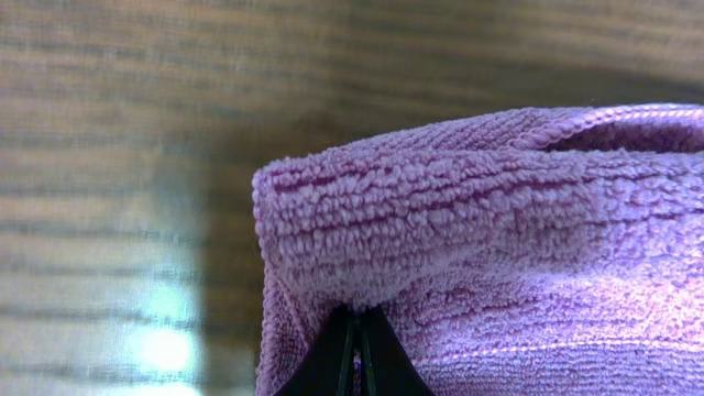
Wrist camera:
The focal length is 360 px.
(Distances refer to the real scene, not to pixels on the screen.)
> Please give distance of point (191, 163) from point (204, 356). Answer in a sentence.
Measured in 3D, the distance from point (191, 163) to point (204, 356) is 2.0 in.
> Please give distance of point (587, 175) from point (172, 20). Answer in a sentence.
Measured in 3D, the distance from point (587, 175) to point (172, 20) is 4.0 in.
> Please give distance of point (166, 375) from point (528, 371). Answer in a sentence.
Measured in 3D, the distance from point (166, 375) to point (528, 371) is 4.0 in.
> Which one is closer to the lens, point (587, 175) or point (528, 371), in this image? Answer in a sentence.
Of point (587, 175) and point (528, 371), the camera is closer to point (587, 175).
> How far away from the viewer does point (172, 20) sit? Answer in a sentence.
As far as I can tell, point (172, 20) is 3.3 in from the camera.
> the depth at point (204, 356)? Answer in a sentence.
The distance from the camera to point (204, 356) is 3.7 in.
